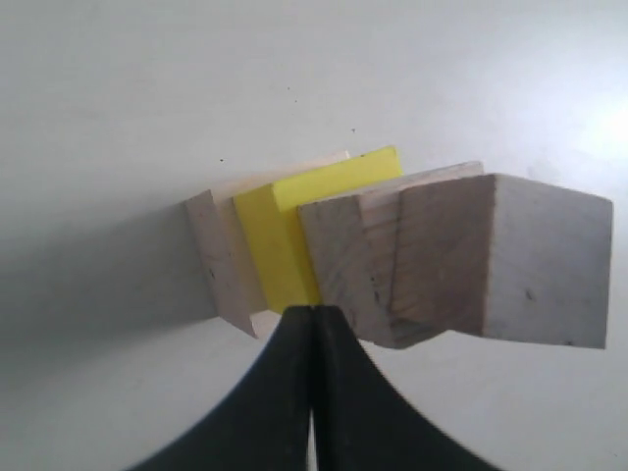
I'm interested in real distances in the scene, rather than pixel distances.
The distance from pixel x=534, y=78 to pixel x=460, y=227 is 378 millimetres.
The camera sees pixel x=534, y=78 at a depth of 438 millimetres.
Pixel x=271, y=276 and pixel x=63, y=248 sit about 134 millimetres from each other.
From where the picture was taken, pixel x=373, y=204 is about 142 millimetres away.
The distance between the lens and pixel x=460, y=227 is 120 millimetres.
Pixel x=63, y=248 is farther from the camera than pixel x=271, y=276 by 55 millimetres.
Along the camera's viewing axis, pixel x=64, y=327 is 273 millimetres out.
